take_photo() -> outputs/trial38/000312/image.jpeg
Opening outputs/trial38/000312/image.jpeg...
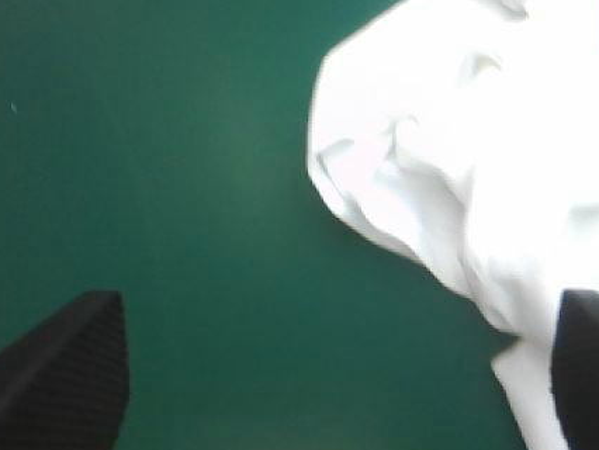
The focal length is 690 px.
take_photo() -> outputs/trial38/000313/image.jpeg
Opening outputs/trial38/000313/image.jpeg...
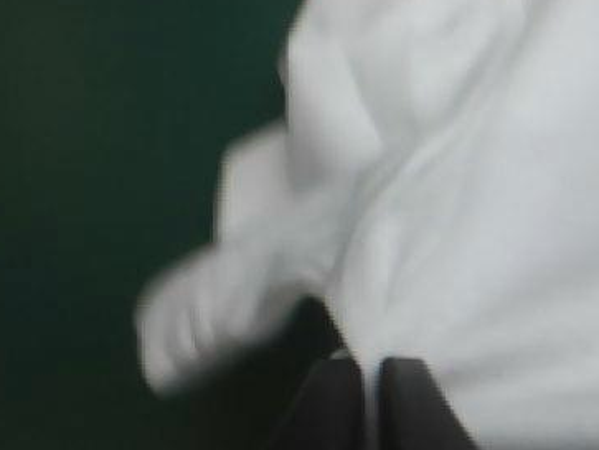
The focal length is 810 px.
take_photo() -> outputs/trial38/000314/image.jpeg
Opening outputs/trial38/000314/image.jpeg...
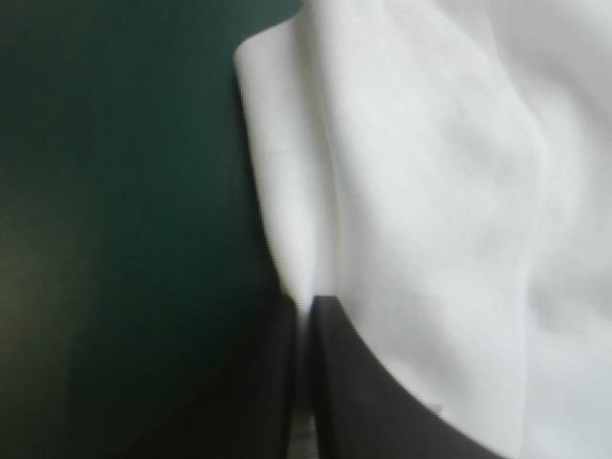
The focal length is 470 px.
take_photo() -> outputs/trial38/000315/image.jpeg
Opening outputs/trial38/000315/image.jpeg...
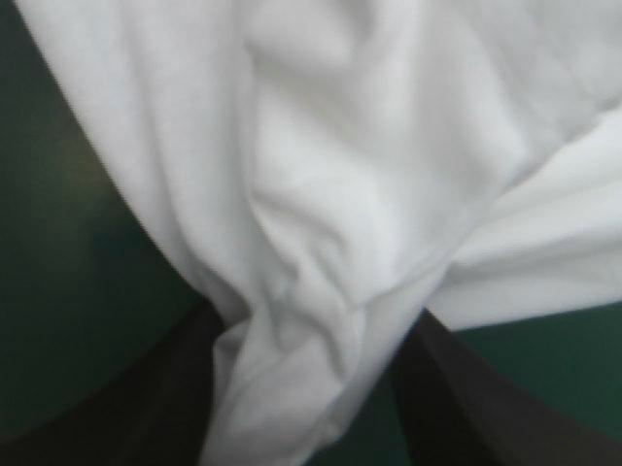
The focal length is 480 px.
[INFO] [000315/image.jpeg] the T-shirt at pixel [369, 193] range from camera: 10.1 centimeters
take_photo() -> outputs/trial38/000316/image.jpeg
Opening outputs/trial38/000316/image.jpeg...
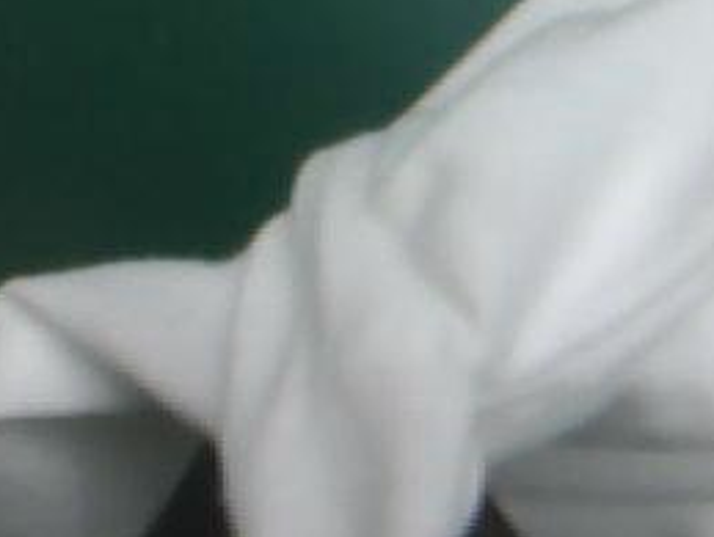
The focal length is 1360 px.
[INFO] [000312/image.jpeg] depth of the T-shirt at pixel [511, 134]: 35.8 centimeters
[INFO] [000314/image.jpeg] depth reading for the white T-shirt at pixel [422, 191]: 13.7 centimeters
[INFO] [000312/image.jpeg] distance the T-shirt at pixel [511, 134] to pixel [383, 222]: 8.3 centimeters
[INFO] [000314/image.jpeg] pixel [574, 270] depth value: 13.8 centimeters
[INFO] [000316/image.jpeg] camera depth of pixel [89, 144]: 19.2 centimeters
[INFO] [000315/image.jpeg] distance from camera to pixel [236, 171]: 10.1 centimeters
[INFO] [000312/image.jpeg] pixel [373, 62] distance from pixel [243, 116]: 9.5 centimeters
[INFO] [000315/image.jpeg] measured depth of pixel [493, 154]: 9.9 centimeters
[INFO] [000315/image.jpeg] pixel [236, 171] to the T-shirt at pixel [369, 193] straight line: 2.8 centimeters
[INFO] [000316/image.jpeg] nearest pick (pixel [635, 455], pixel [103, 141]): pixel [635, 455]
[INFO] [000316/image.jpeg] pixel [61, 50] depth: 19.1 centimeters
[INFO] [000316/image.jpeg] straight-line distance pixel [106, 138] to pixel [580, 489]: 8.5 centimeters
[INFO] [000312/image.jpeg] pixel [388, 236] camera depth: 36.1 centimeters
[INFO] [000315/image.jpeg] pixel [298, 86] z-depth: 9.7 centimeters
